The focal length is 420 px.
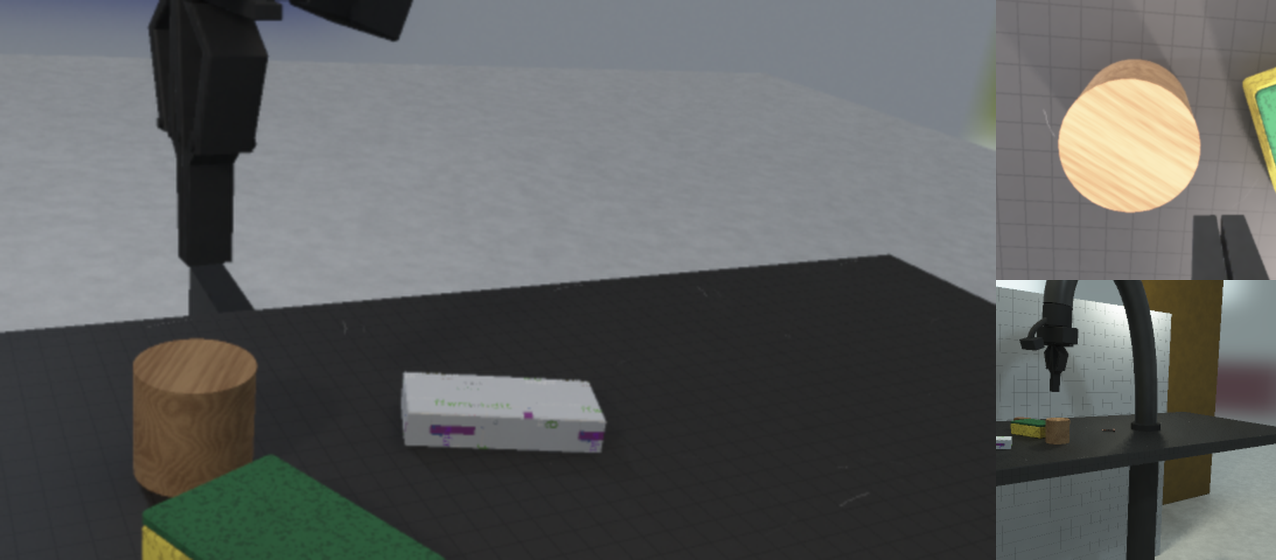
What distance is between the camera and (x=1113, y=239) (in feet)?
0.797

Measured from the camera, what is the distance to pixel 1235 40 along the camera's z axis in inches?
8.07

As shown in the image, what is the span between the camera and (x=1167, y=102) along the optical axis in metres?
0.161

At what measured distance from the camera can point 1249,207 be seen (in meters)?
0.234

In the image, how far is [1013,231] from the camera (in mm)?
244

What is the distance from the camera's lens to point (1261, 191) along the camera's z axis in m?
0.230

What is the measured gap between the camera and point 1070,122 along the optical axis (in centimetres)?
16.5

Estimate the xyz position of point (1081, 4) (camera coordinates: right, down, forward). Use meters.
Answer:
(-0.025, -0.064, 0.204)

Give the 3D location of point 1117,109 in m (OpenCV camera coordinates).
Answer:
(-0.007, -0.012, 0.163)

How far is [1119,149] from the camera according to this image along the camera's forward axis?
16.7cm

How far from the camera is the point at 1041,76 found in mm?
215

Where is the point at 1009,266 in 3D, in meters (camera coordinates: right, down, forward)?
(-0.073, 0.073, 0.251)
